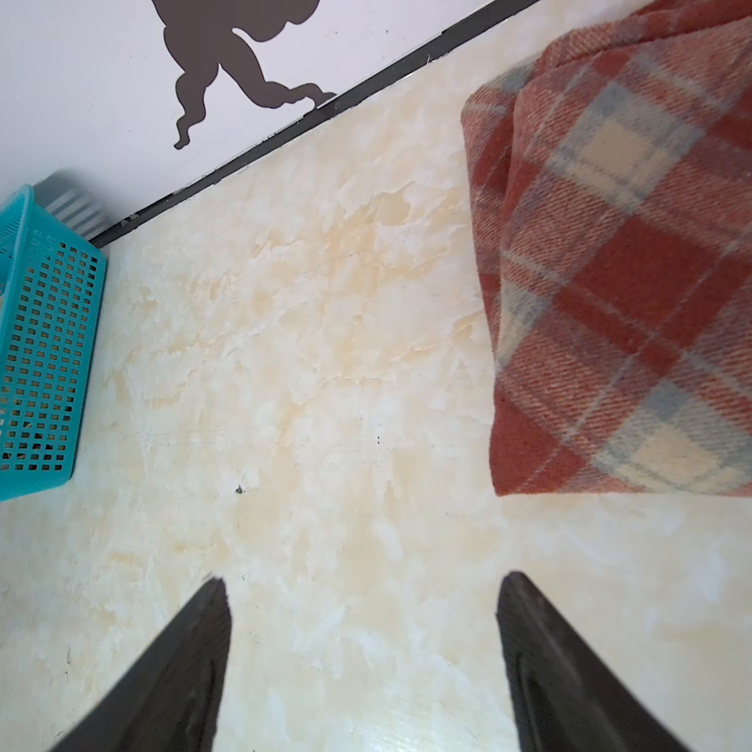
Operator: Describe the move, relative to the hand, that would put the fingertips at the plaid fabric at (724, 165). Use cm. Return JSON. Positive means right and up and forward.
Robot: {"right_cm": 14.3, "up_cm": 8.0, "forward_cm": 12.4}
